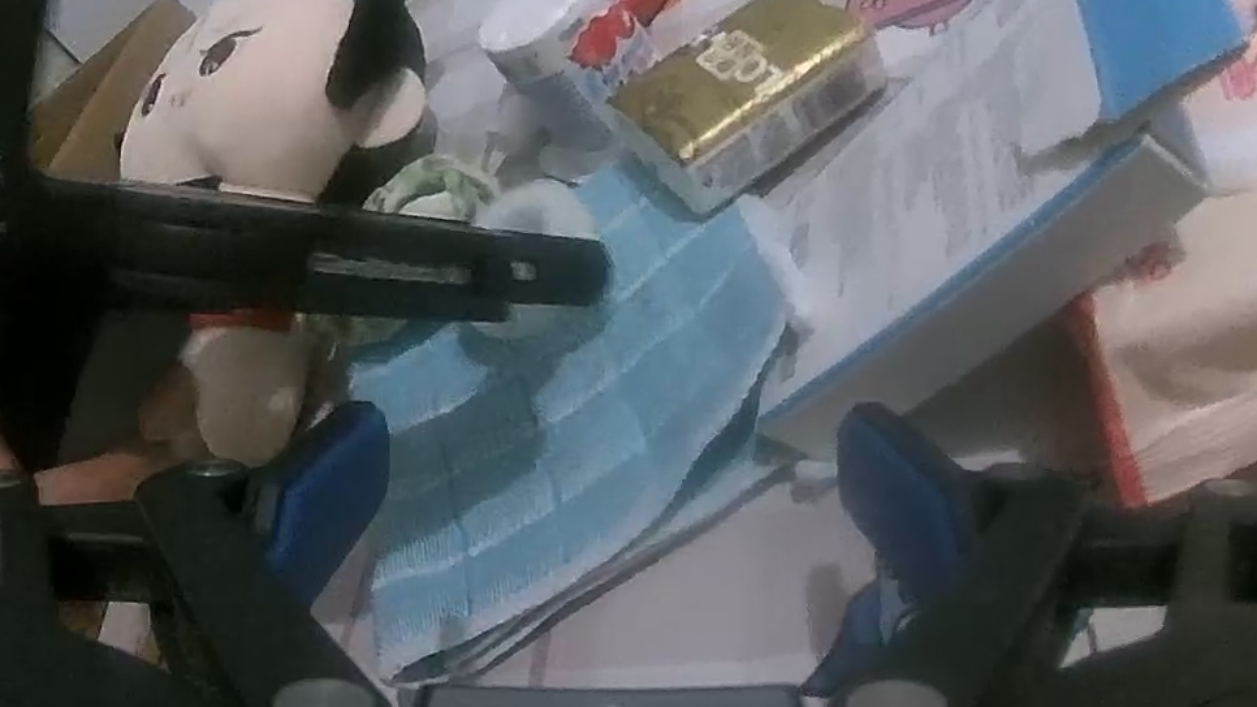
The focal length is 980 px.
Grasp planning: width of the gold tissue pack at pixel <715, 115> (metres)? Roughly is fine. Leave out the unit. 0.05
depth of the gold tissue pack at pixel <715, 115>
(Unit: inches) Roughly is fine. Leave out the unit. 12
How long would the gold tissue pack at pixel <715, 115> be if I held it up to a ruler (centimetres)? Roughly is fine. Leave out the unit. 8
